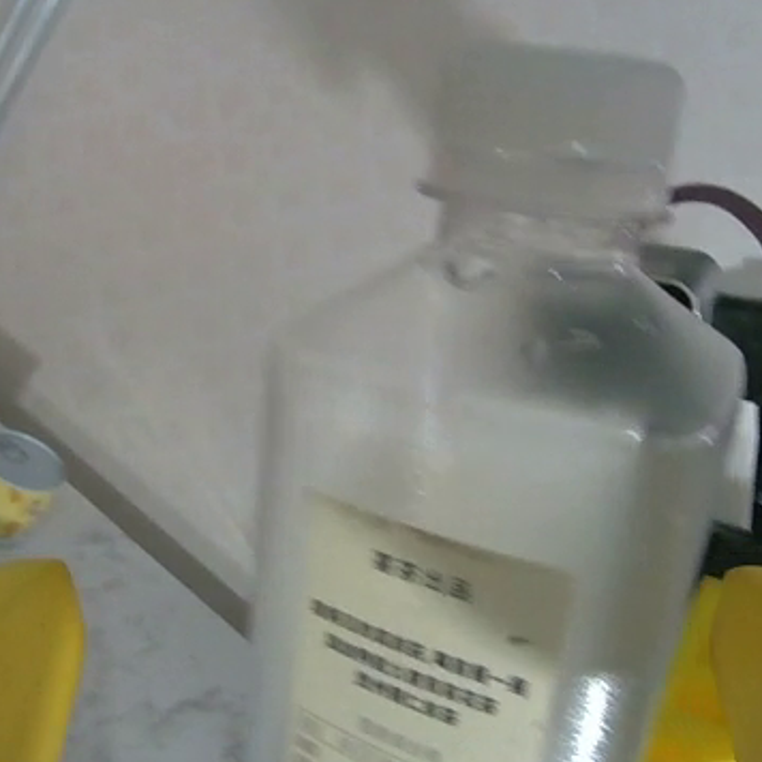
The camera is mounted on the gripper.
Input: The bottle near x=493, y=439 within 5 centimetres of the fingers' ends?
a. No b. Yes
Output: b
